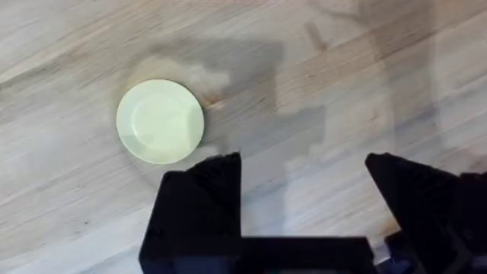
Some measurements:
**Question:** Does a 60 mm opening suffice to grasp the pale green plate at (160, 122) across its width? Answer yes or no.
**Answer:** No

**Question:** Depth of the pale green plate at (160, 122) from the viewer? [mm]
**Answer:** Roughly 377 mm

